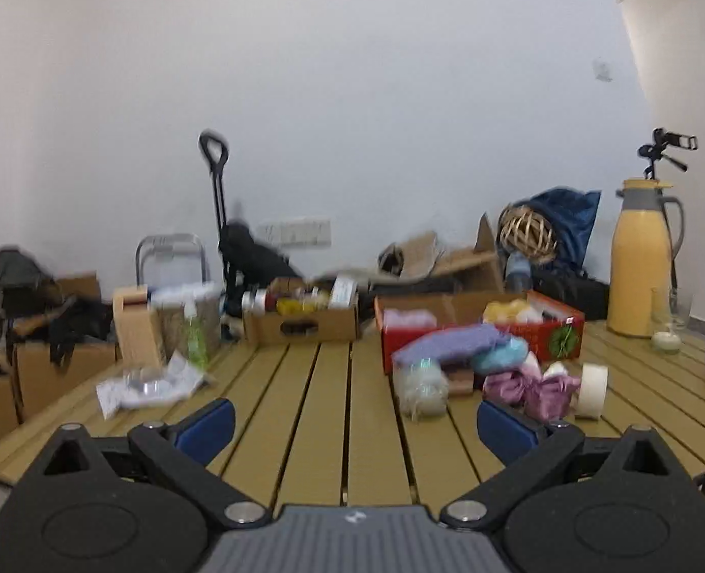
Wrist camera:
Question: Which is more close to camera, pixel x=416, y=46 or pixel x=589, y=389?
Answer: pixel x=589, y=389

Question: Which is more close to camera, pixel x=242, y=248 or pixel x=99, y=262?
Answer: pixel x=242, y=248

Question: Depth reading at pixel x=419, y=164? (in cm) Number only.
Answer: 125.4

